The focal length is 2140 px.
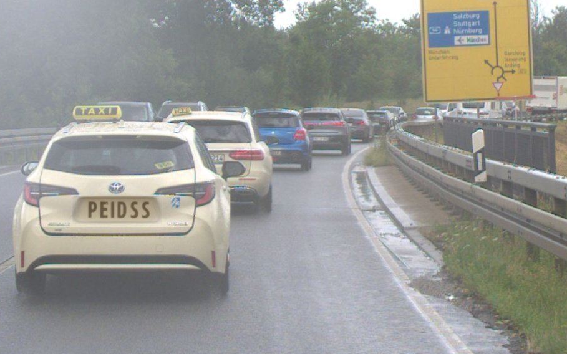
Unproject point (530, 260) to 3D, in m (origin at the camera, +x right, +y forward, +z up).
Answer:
(2.31, 20.20, -0.77)

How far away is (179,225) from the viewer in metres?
16.5

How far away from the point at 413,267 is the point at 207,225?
5046 mm

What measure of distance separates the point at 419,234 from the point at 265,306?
9365 mm

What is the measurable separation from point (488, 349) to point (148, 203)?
339 cm

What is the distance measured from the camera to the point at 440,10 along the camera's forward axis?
8007cm

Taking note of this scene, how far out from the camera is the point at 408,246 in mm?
24063

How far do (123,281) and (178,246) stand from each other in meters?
0.56

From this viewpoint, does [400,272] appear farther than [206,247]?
Yes

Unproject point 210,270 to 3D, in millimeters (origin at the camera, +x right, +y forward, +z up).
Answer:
(-568, 16599, -721)

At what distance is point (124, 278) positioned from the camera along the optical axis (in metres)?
16.5

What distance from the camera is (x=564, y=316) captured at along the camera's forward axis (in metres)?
15.6

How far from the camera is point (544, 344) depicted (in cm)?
1422

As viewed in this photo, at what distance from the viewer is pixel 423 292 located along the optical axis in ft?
60.7

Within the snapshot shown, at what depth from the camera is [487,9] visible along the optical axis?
80282mm

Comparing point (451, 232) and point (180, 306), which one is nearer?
point (180, 306)

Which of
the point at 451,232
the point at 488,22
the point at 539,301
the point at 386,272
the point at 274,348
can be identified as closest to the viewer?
the point at 274,348

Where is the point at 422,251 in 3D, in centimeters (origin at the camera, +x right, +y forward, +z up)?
(151, 2329, -80)

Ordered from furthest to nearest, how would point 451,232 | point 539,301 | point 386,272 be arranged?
point 451,232 → point 386,272 → point 539,301

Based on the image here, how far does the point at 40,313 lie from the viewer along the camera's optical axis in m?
16.4

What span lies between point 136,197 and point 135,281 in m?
0.71

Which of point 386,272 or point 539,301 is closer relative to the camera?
point 539,301

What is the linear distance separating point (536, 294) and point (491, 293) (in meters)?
0.66
